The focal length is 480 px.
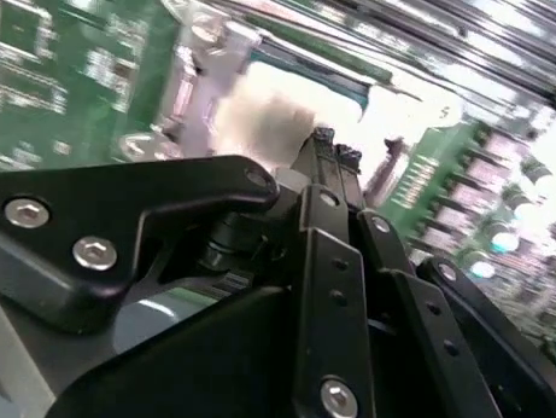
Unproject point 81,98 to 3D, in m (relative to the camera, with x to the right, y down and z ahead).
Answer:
(-0.068, -0.038, 0.166)

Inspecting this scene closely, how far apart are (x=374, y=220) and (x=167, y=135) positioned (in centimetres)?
7.9

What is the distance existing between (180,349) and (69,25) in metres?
0.127

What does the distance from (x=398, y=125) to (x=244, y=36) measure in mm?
58

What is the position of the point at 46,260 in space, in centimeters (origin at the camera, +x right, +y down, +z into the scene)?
(-3.2, 0.7, 6.7)

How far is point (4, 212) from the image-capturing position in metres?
0.070

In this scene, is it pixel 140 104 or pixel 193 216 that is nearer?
pixel 193 216

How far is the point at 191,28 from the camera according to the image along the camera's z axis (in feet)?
0.480

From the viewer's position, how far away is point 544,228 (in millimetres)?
182

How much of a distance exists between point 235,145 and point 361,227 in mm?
61

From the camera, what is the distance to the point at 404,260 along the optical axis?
0.369 feet

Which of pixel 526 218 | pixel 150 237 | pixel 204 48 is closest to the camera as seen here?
pixel 150 237

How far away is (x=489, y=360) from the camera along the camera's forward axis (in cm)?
10.1

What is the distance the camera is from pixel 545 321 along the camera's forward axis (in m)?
0.205

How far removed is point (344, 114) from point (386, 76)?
0.018 meters

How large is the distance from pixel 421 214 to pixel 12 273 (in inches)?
5.75

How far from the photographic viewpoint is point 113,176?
0.292ft

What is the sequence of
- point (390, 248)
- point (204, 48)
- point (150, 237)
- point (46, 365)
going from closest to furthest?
point (46, 365) → point (150, 237) → point (390, 248) → point (204, 48)

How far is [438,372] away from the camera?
2.98 inches

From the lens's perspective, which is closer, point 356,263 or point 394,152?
point 356,263

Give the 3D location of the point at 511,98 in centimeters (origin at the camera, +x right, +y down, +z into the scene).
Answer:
(7.7, -3.6, 15.5)

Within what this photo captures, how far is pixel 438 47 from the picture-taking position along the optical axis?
5.80 inches

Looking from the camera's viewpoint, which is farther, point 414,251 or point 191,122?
point 414,251
